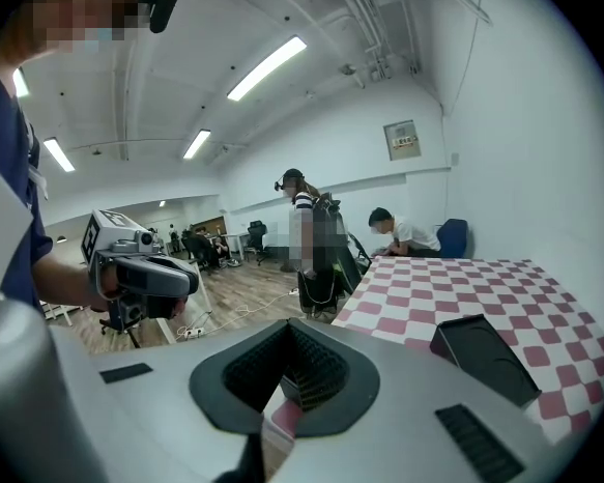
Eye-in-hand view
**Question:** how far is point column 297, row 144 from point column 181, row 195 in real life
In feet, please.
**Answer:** Just about 11.4 ft.

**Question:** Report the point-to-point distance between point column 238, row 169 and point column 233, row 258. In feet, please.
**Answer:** Around 8.4 ft, point to point.

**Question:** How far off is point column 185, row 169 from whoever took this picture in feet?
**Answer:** Its depth is about 11.7 ft.

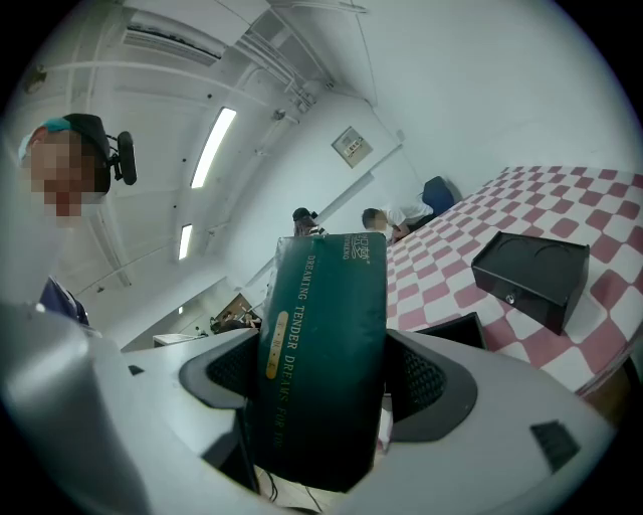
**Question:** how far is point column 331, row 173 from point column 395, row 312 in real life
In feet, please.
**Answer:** Just about 8.3 ft.

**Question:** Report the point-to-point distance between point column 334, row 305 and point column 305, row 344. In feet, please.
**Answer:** Around 0.1 ft, point to point.

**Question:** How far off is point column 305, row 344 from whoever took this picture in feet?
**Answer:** Its depth is about 0.3 ft.

